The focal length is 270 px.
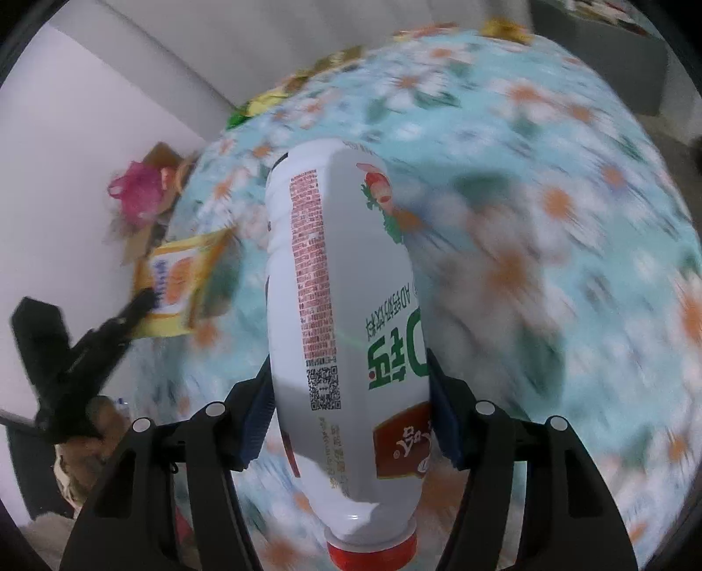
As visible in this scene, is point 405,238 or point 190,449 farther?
point 405,238

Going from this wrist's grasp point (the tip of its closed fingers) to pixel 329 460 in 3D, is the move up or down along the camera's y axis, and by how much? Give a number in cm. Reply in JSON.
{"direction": "down", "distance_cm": 2.2}

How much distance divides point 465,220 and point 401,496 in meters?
0.139

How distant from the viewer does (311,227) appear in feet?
0.325

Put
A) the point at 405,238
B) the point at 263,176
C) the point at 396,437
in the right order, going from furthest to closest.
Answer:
the point at 263,176
the point at 405,238
the point at 396,437

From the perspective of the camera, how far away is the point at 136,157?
2.501 feet

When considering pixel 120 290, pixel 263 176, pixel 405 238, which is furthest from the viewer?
pixel 120 290

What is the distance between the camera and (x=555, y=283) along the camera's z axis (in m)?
0.105

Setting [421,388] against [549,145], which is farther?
[549,145]

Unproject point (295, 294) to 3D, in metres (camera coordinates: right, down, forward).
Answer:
(-0.018, 0.002, 0.094)

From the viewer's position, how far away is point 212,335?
0.202 m

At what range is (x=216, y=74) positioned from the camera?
70.0 cm

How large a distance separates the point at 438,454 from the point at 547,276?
0.332 ft

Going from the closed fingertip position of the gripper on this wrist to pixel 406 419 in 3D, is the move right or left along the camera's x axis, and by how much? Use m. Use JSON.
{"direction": "right", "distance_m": 0.020}

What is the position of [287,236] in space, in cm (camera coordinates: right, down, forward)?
(-2.3, -2.0, 10.1)

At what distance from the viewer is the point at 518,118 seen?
0.141 m

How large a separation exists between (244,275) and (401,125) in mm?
175

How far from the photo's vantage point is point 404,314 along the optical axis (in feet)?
0.309

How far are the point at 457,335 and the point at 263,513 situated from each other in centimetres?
16.6

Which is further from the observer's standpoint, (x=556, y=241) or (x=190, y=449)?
(x=556, y=241)

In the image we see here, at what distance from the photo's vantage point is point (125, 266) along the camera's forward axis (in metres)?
0.941

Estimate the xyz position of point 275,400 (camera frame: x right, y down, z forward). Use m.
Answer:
(-0.028, 0.042, 0.095)

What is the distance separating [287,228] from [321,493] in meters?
0.104

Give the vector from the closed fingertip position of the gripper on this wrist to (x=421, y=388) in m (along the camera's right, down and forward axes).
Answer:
(0.025, -0.001, -0.039)

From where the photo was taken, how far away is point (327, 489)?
8.0 cm

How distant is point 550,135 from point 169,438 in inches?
10.34

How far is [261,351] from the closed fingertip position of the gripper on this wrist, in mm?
73
